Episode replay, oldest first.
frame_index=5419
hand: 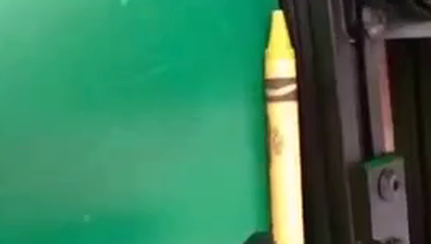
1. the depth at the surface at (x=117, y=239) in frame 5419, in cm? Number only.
12.6
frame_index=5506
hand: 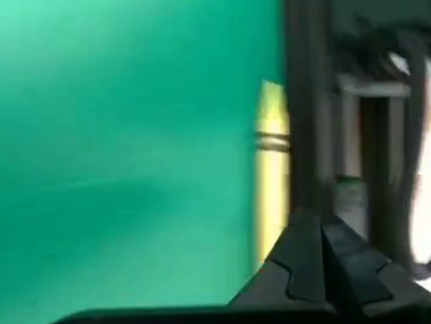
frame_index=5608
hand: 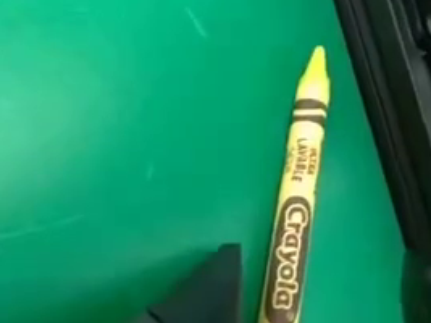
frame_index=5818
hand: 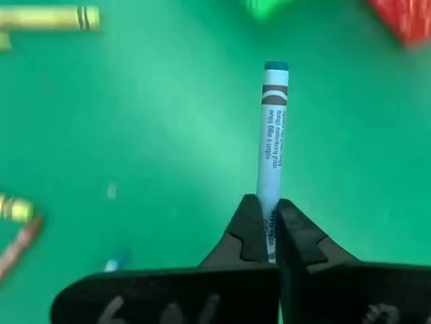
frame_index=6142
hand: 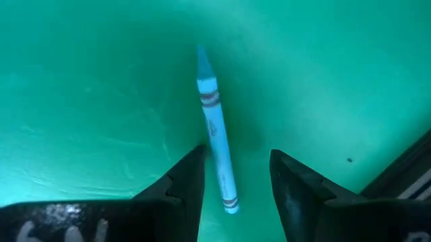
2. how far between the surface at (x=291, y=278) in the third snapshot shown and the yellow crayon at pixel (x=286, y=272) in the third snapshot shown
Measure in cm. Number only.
0.2
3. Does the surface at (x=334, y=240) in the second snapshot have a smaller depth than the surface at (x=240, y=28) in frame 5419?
yes
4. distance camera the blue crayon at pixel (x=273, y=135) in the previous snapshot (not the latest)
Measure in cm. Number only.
9.9
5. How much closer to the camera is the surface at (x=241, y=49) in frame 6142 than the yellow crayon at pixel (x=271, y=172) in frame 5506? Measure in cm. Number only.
5.2
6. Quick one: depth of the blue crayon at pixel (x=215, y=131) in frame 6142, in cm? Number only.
10.9
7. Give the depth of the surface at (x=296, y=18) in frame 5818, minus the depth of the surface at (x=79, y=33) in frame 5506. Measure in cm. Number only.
17.6
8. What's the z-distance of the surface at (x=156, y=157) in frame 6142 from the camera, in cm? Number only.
12.0
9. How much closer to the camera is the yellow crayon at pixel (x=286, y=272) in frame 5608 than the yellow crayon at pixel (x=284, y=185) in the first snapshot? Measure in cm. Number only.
2.8
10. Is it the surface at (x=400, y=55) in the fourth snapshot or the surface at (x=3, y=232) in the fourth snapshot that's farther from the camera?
surface at (x=400, y=55) in the fourth snapshot
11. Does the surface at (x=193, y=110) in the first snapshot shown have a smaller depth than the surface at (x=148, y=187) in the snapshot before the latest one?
yes
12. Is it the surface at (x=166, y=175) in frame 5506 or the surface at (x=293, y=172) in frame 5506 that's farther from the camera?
surface at (x=293, y=172) in frame 5506
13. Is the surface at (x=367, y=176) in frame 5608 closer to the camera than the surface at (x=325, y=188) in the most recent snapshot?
no
